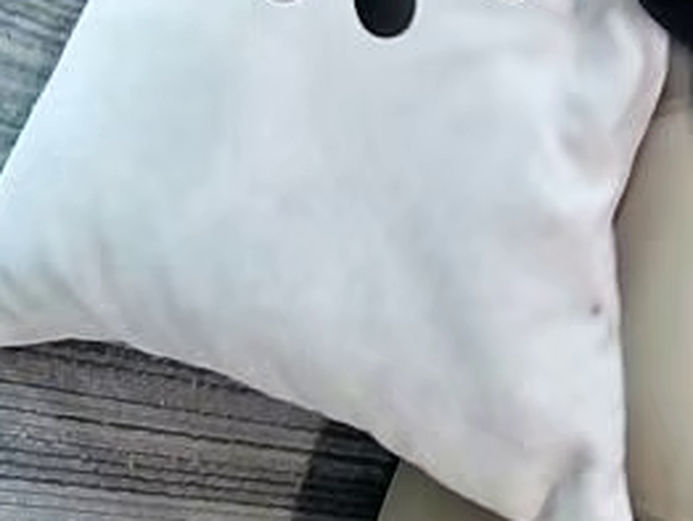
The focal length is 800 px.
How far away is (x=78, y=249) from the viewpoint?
42.7 centimetres

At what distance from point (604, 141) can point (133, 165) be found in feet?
0.744

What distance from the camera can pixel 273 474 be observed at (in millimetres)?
590

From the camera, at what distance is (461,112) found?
1.076 ft

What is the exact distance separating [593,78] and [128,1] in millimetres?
251

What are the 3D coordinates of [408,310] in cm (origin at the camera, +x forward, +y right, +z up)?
(33.2, 2.6, -2.0)

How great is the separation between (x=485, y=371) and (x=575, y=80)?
126 millimetres

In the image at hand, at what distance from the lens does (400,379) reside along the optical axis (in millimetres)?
337

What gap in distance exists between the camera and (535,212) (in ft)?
1.043

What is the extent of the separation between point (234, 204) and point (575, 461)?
18.2 centimetres

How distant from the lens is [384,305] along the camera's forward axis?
13.17 inches

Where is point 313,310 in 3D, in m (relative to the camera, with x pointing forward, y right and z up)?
(0.344, -0.013, -0.020)

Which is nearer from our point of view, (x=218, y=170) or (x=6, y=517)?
(x=218, y=170)

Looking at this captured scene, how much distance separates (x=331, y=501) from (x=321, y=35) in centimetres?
36.9

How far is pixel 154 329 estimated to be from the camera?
1.309 ft

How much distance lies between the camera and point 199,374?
569 millimetres

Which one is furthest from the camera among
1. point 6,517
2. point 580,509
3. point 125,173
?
point 6,517

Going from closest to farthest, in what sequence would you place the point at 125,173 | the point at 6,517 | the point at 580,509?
the point at 580,509
the point at 125,173
the point at 6,517

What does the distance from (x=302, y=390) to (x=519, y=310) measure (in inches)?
4.14

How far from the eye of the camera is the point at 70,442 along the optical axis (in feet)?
1.777

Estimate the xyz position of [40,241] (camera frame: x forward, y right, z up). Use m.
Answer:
(0.445, -0.157, 0.012)

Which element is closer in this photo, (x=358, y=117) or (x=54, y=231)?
(x=358, y=117)
